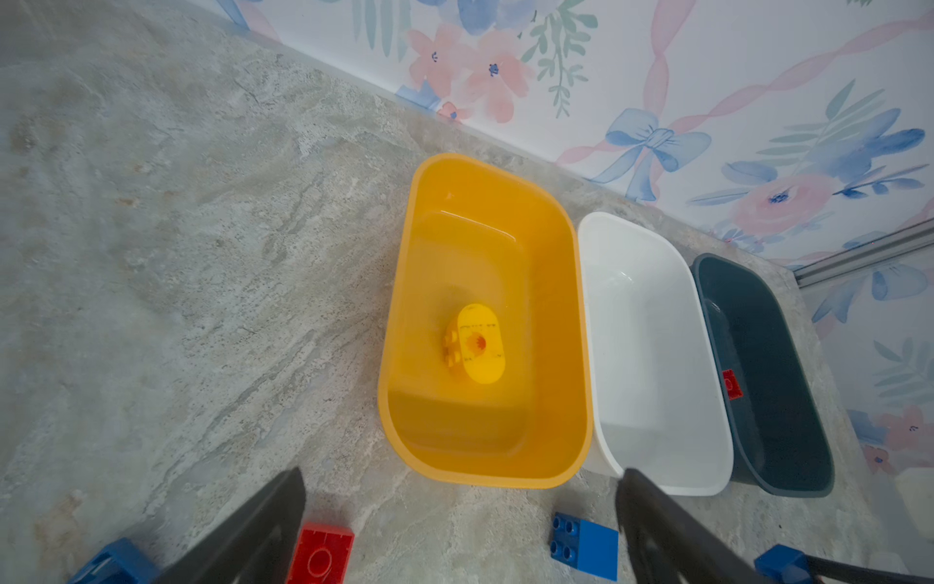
From the camera's view, which side of the blue lego seen at (585,544) should you push, right or left, to slide it away from the red lego seen at (322,550)?
A) right B) left
Answer: B
Is this statement true or false: the blue lego seen at (585,544) is not to the right of the red lego seen at (322,550)?
A) true B) false
Answer: B
